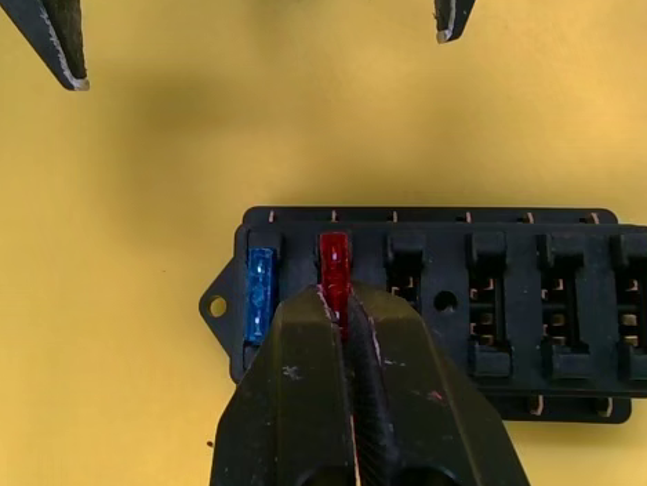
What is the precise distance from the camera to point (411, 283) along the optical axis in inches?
4.64

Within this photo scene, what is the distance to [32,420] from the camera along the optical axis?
5.33 inches

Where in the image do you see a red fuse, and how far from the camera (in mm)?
(331, 257), 109 mm

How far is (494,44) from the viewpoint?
0.503 ft

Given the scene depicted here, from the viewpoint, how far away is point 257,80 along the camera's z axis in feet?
0.501

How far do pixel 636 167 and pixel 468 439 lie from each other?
0.115 m

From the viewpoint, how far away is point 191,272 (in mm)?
141

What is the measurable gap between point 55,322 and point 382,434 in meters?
0.110

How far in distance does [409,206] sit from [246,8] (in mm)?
75

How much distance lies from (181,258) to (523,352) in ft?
0.281

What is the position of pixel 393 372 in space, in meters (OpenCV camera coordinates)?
(0.009, 0.016, 0.068)

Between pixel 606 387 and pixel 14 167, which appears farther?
pixel 14 167

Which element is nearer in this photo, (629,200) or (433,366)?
(433,366)

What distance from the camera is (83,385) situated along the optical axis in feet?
0.448

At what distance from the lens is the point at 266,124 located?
0.493 ft

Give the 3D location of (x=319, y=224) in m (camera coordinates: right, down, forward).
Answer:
(-0.001, -0.004, 0.120)

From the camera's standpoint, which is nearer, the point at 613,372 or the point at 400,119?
the point at 613,372

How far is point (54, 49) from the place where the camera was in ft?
0.330
